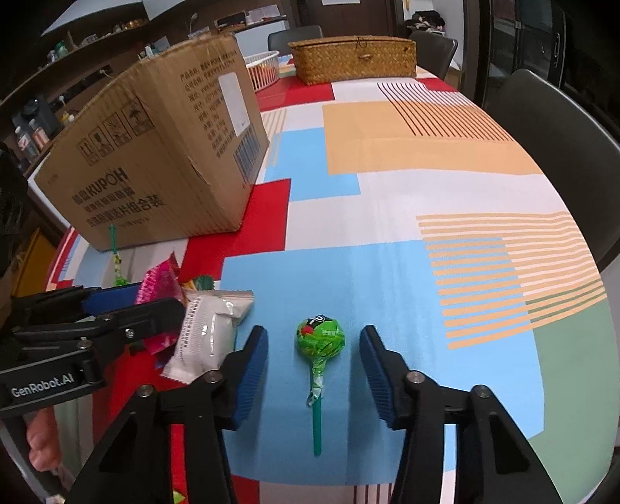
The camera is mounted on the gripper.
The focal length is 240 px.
### quick q: the point at (270, 147) under 20 cm from the cam? Answer yes or no.
No.

### i need the depth for the point at (192, 83)
Report lengths in centimetres.
~10.0 cm.

### How far does the point at (278, 366) lie from the point of view of this shot, in centimetres?
~13.1 cm.

### Tell me the distance from the viewpoint to the point at (292, 378). Report lengths in centimetres.
~12.6 cm.

### What's the straight distance from the point at (292, 378) over to the point at (430, 393), in centimetres?
~8.2 cm.

### Does the point at (430, 393) lie beyond 3.6 cm of the camera? Answer yes or no.
Yes.

### What's the distance from my viewpoint to the point at (175, 283), in centimetres?
~13.0 cm.

### What's the distance between the point at (192, 83) and the point at (270, 147), in centimetres?
~15.8 cm.

